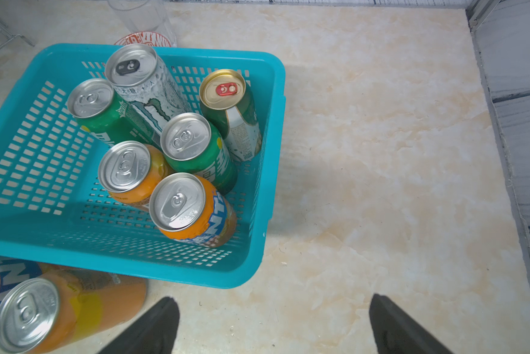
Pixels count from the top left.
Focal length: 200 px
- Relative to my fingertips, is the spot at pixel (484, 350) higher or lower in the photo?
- lower
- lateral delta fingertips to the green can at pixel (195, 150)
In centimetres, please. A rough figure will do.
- left by 8 centimetres
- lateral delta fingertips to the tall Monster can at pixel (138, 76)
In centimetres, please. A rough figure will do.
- left by 14 centimetres
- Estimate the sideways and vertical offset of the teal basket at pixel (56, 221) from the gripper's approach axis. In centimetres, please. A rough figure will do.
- left by 31 centimetres and down by 9 centimetres
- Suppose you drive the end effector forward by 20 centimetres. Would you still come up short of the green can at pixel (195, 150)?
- no
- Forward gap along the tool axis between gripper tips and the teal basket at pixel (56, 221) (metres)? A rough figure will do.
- ~0.17 metres
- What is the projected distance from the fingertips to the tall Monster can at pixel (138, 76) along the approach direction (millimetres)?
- ~157 millimetres
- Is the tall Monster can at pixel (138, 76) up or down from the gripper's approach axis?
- up
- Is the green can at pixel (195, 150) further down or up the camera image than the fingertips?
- up
